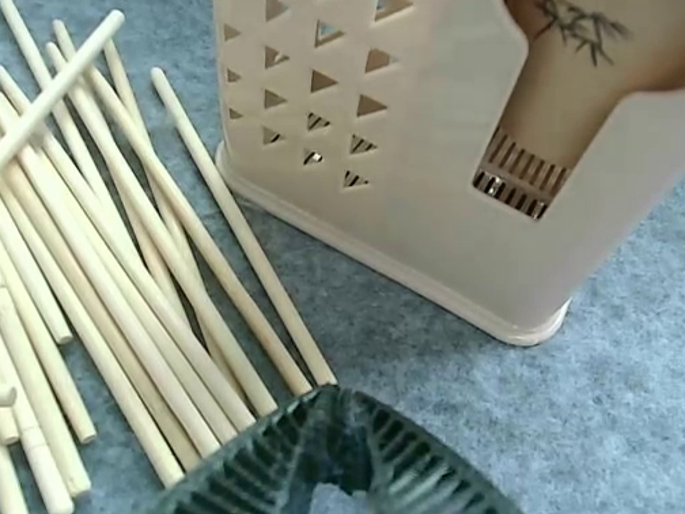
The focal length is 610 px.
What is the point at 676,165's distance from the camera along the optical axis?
0.465ft

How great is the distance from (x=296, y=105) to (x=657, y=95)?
10.0cm

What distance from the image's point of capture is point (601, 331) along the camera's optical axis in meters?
0.22

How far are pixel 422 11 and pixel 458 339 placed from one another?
0.362 ft

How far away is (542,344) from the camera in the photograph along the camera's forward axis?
0.21 meters

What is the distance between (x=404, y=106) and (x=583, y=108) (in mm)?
47

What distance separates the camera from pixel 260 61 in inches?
7.23

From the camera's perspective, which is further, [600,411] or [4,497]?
[600,411]

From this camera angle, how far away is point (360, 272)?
0.22 meters

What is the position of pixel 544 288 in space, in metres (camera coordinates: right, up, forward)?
(0.064, -0.010, 0.191)

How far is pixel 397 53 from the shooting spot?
157 millimetres

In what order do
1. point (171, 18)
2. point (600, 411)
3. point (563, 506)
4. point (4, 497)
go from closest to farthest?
point (4, 497)
point (563, 506)
point (600, 411)
point (171, 18)

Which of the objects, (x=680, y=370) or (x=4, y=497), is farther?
(x=680, y=370)

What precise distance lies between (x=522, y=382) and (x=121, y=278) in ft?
0.45

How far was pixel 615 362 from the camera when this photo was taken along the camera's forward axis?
0.21 meters

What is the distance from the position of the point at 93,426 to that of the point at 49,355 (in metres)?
0.03

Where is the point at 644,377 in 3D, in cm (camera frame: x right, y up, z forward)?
(10.8, -4.3, 21.2)

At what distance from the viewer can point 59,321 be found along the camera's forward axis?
0.19 m

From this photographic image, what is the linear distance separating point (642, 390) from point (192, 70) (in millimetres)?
220

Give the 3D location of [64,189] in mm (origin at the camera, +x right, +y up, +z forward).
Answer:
(-94, 22, 215)

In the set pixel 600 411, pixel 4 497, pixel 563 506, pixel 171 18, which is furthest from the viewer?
pixel 171 18

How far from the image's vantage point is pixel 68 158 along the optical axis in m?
0.22

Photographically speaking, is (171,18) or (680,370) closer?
(680,370)
